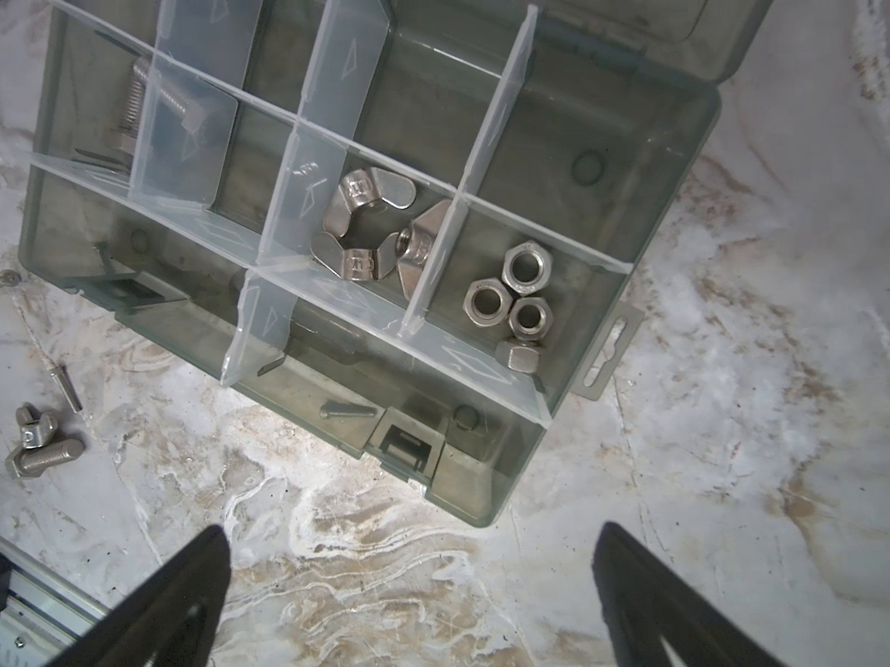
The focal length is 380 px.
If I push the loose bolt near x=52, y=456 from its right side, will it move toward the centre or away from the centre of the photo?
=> Away from the centre
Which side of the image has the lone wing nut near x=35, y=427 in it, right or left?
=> Left
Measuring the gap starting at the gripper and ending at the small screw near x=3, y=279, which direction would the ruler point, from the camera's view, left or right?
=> Left
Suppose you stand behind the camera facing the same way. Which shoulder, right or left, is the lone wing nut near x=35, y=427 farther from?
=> Right
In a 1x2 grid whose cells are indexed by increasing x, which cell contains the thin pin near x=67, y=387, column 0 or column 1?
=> Column 0
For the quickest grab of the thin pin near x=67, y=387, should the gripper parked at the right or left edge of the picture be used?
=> Left
